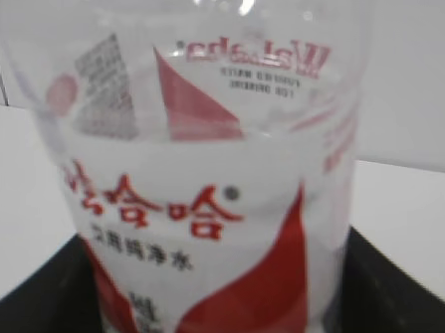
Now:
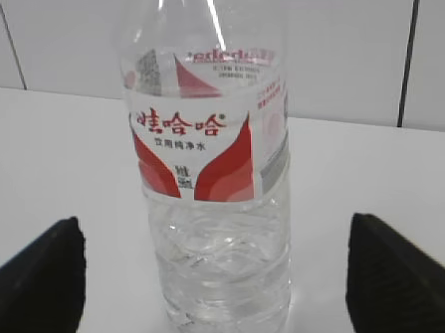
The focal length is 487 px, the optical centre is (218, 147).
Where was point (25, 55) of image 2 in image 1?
[5, 63]
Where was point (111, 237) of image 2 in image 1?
hidden
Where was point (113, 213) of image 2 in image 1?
hidden
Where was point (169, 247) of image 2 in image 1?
out of view
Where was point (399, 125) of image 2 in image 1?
out of view
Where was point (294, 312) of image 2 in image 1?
out of view
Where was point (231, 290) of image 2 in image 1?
out of view
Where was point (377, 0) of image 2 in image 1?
out of view
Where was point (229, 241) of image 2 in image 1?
out of view
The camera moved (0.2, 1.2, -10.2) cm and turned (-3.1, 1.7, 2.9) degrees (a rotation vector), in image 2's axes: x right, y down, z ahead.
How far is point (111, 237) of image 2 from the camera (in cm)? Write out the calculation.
In image 1: hidden, so can't triangulate
Estimated depth ≈ 34.3 cm
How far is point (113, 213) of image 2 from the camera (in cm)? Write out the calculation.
In image 1: hidden, so can't triangulate
Estimated depth ≈ 36.5 cm
